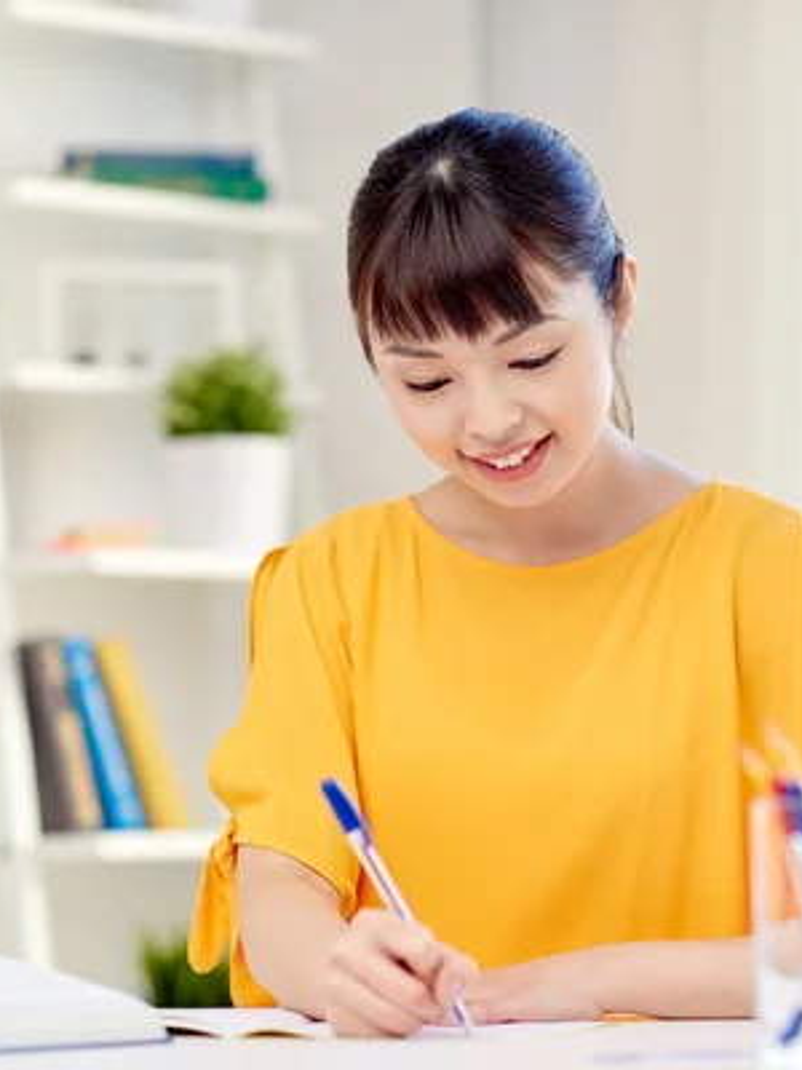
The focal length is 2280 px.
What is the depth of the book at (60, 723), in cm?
294.5
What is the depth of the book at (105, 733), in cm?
295.7
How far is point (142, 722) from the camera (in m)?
2.980
